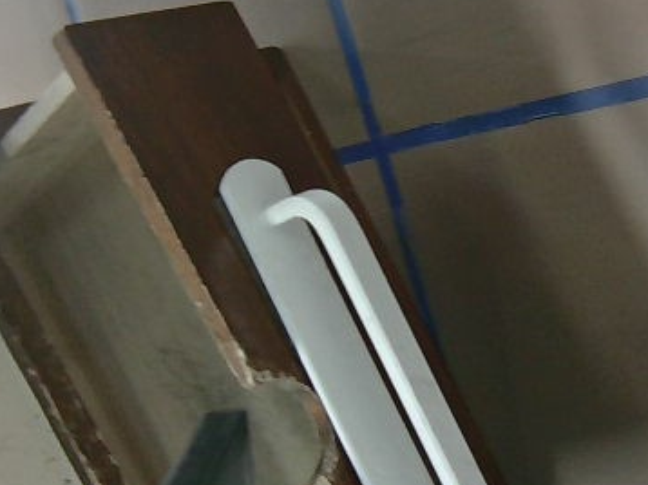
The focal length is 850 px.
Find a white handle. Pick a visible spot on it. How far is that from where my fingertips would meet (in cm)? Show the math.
Where the fingertips would meet: at (504, 424), depth ≈ 15.9 cm
White handle: at (270, 214), depth ≈ 30.1 cm
Ahead = object depth - fingertip depth = 30.1 - 15.9 = 14.2 cm
Right of the fingertips ≈ -7.3 cm
Down from the fingertips ≈ -4.0 cm
Distance = √(ahead² + right² + down²) = √(14.2² + (-7.3)² + (-4.0)²) = 16.5 cm
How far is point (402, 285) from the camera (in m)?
0.481
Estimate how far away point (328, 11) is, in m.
0.451
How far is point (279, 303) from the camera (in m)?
0.298
